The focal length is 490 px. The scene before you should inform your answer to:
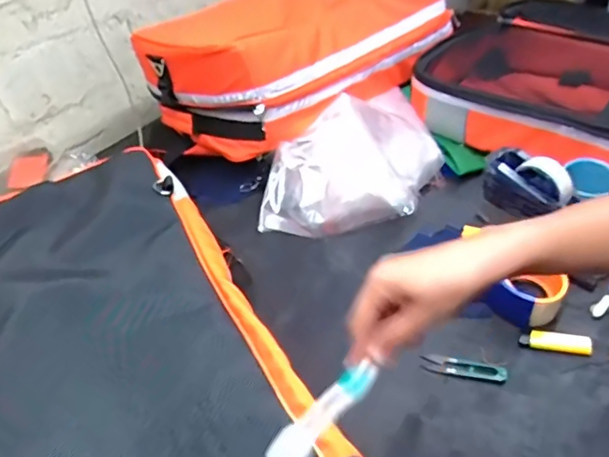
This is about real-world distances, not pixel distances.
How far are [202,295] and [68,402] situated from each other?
142 mm

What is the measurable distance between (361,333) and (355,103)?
53.6cm

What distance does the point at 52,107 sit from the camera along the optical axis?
43.56 inches

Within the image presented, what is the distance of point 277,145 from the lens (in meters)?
0.93

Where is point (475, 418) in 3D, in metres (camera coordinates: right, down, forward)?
(0.193, 0.214, 0.544)

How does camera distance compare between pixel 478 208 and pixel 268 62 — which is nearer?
pixel 478 208

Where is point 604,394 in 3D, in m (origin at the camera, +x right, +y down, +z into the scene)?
(0.337, 0.187, 0.533)

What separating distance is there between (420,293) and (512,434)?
29.1 cm

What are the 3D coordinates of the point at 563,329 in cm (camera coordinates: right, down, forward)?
(32.5, 12.6, 59.9)

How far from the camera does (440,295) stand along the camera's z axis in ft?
1.12

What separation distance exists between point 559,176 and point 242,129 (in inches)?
21.30

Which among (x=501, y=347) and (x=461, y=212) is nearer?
(x=501, y=347)

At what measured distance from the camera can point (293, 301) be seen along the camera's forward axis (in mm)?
712

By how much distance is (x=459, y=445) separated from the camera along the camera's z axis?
52.4 cm

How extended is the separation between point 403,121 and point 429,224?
0.587 feet

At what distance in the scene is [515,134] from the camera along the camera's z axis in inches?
32.25

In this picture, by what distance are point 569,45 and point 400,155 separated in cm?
51.0

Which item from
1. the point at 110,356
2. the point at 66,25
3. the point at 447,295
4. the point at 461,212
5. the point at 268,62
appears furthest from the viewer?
the point at 66,25

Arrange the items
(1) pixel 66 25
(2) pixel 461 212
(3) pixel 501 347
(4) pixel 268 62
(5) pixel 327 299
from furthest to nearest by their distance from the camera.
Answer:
(1) pixel 66 25 → (4) pixel 268 62 → (2) pixel 461 212 → (5) pixel 327 299 → (3) pixel 501 347

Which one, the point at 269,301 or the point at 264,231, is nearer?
the point at 269,301

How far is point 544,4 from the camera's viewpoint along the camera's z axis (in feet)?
4.24

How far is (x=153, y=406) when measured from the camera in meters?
0.39

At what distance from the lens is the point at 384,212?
2.652 feet
